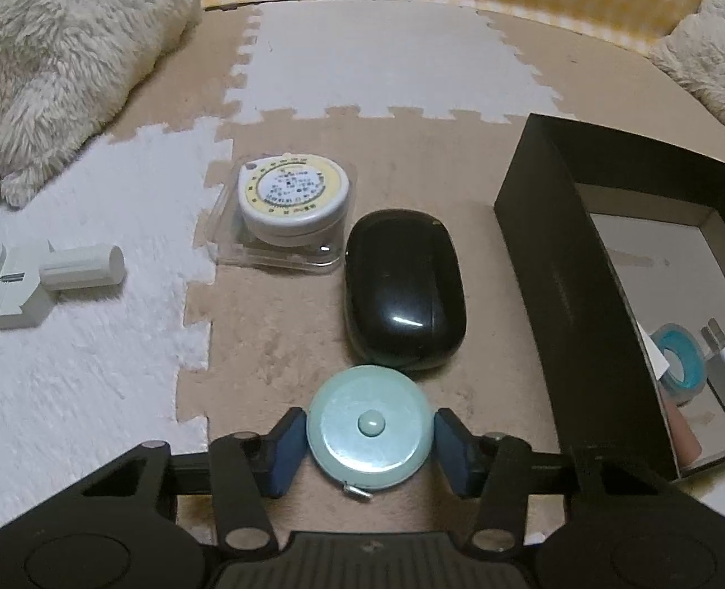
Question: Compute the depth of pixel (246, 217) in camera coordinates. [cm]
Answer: 18.2 cm

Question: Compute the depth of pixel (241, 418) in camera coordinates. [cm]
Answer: 16.2 cm

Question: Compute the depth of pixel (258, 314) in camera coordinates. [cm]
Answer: 18.9 cm

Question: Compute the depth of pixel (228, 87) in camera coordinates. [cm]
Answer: 29.8 cm

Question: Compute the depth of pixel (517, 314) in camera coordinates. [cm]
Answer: 19.8 cm

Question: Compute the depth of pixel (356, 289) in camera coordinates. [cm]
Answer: 17.1 cm

